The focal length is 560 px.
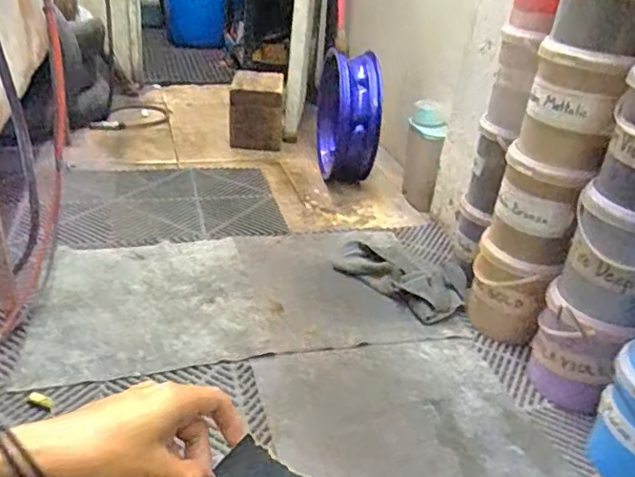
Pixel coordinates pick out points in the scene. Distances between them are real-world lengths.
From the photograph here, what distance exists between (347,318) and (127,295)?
397 mm

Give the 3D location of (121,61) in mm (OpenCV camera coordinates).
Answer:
(-716, -647, 2034)

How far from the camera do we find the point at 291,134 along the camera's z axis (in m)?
1.832

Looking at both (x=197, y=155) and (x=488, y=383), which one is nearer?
(x=488, y=383)

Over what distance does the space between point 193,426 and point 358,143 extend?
3.745 feet

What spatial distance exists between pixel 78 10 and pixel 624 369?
1.728 m

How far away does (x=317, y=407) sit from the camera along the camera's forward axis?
0.821 metres

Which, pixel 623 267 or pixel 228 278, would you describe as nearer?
pixel 623 267

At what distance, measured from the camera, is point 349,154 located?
149.4 centimetres

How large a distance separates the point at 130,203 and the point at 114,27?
105.3cm

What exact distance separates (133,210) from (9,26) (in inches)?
17.45

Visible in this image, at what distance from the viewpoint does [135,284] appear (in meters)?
1.031

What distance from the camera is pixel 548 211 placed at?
0.882 metres

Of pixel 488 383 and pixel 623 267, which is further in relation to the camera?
pixel 488 383

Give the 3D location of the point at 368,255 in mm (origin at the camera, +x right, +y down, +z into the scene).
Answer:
(109, 36, 1187)

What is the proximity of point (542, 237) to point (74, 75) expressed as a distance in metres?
1.466

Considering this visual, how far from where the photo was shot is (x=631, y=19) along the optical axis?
73.5 cm

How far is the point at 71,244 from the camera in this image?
3.748 ft

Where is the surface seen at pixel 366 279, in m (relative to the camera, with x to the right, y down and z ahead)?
(0.099, 0.083, 1.117)

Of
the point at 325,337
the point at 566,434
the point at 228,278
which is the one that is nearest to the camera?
the point at 566,434

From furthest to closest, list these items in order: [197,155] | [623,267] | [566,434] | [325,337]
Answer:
[197,155]
[325,337]
[566,434]
[623,267]

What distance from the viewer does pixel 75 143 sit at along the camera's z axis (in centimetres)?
163.4

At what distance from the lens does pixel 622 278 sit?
763mm
